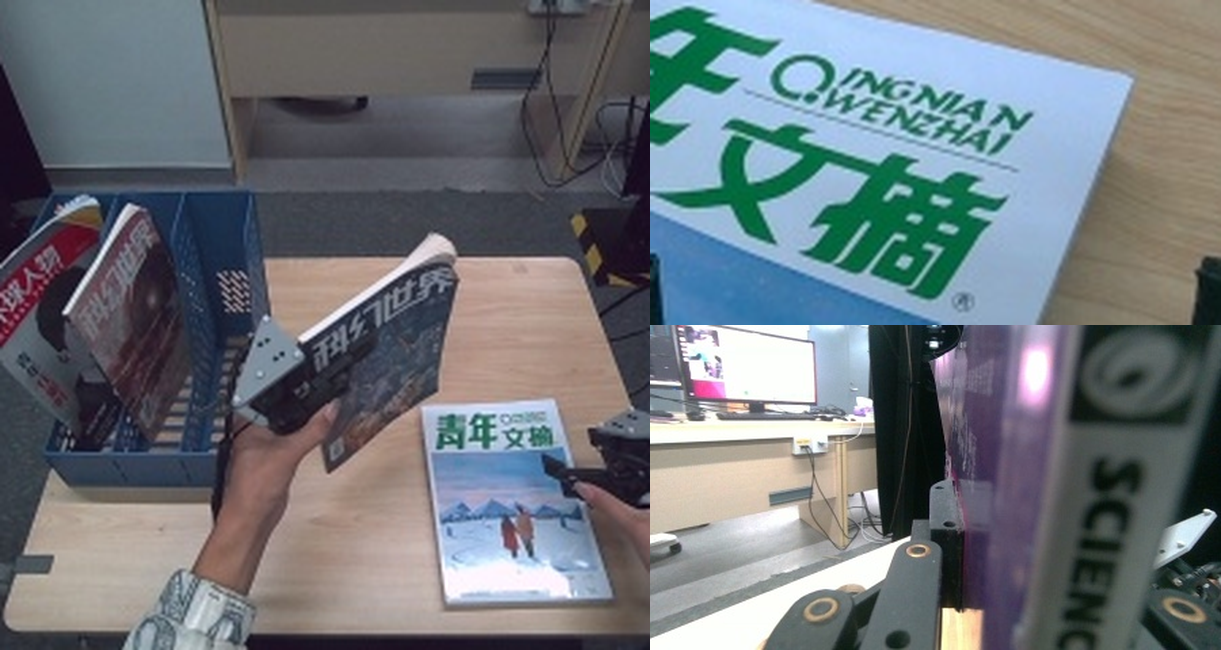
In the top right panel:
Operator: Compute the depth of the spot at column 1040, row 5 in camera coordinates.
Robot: Approx. 218mm
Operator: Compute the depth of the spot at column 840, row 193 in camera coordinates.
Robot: Approx. 147mm
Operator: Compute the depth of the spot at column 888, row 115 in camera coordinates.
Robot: Approx. 161mm
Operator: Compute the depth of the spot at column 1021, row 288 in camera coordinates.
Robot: Approx. 132mm
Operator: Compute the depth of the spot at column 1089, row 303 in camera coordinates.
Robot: Approx. 156mm
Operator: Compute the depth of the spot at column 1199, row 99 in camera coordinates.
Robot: Approx. 197mm
